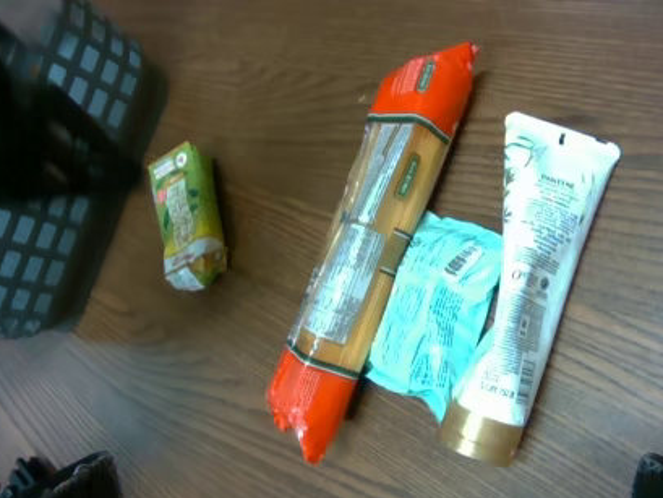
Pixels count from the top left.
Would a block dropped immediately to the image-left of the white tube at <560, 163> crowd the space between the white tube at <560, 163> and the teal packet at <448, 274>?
yes

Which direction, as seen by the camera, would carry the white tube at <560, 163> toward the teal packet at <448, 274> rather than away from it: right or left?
left

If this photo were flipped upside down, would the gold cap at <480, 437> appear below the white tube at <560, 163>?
no

